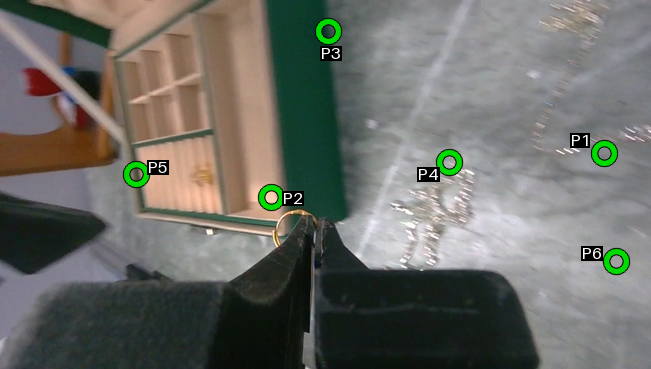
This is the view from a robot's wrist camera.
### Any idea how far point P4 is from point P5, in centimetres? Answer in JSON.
{"answer_cm": 30.5}

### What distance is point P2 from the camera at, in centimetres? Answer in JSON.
{"answer_cm": 24.6}

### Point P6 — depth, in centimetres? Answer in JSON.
{"answer_cm": 15.8}

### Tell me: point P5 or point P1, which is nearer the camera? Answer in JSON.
{"answer": "point P1"}

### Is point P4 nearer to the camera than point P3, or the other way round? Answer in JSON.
{"answer": "point P4"}

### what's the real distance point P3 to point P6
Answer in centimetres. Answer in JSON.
{"answer_cm": 21.6}

